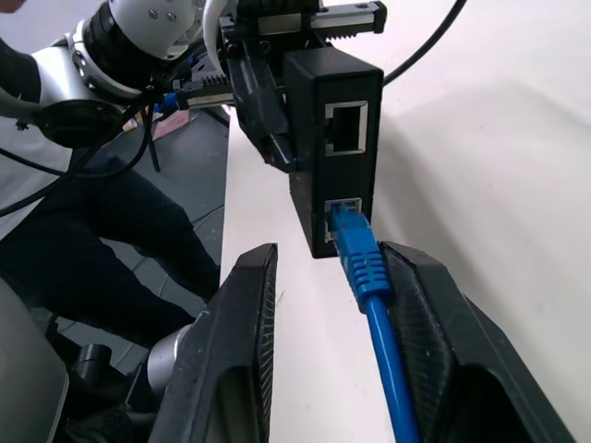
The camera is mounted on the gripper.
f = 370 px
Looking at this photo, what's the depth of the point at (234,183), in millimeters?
That's 317 mm.
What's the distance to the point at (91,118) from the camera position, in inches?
Somewhere near 10.8 in.
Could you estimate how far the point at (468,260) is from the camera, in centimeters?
19.0 cm, roughly.
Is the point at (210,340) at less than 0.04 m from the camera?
no
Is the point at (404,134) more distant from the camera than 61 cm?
no
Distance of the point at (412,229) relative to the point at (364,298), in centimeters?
14.4 cm or so.
